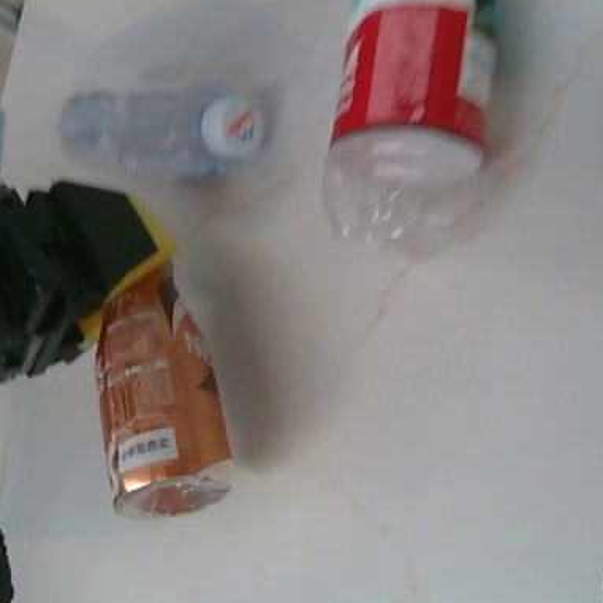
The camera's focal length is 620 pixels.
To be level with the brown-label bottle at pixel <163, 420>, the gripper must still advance 15.4 cm.
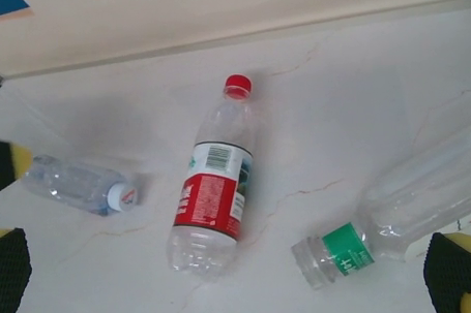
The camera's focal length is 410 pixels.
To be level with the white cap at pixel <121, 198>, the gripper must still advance 29.3 cm.
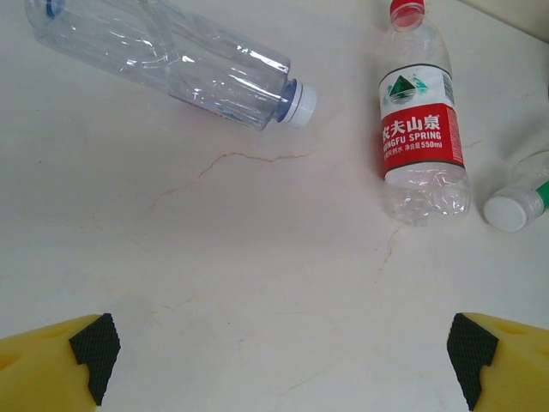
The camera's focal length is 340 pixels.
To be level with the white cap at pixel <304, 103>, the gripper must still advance 17.8 cm.
